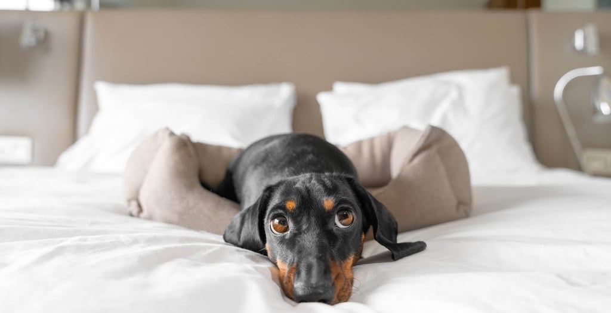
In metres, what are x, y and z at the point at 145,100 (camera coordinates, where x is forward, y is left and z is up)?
(2.64, 0.85, 0.30)

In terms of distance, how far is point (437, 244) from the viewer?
1.10 m

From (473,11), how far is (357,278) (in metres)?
2.62

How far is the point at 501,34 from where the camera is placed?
120 inches

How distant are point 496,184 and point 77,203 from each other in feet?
5.22

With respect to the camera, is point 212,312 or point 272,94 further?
point 272,94

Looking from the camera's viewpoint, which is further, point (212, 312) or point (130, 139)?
point (130, 139)

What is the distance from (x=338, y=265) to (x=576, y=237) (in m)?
0.56

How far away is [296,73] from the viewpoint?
9.98 feet

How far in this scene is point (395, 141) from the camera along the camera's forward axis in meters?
1.80

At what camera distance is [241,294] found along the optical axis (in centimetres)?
72

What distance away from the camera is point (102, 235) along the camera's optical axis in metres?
0.96

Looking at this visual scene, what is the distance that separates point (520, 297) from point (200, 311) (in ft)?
1.47

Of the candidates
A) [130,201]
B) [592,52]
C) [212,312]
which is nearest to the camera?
[212,312]

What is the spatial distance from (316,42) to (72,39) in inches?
59.7

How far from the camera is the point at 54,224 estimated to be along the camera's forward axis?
112 centimetres

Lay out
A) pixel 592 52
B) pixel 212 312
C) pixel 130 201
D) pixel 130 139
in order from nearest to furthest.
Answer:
pixel 212 312 < pixel 130 201 < pixel 130 139 < pixel 592 52

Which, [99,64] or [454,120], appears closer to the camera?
[454,120]

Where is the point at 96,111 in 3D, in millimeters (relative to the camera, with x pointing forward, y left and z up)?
(3006, 1255, 269)

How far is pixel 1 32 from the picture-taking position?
3119 millimetres

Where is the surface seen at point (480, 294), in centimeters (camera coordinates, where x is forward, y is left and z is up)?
(73, -26, -20)

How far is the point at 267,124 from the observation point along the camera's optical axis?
8.65 feet

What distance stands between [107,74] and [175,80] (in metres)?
0.42
